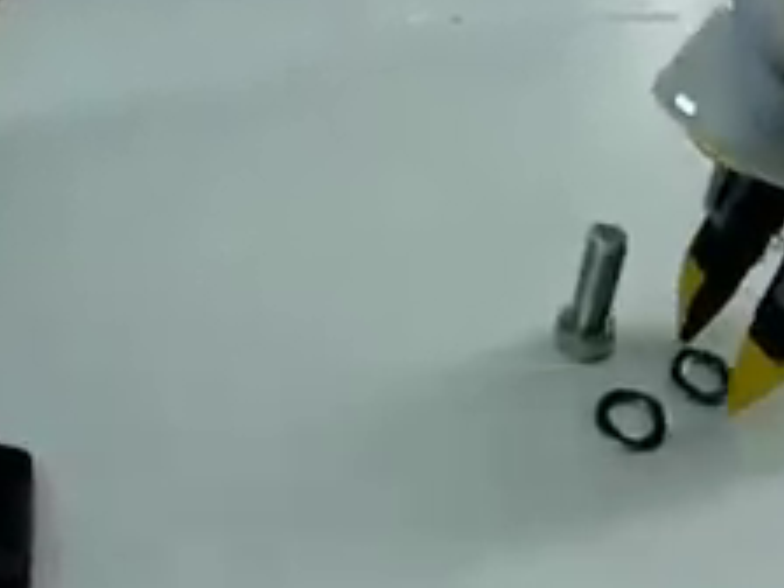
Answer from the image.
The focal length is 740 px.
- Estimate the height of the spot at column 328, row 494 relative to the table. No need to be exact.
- 0.00m
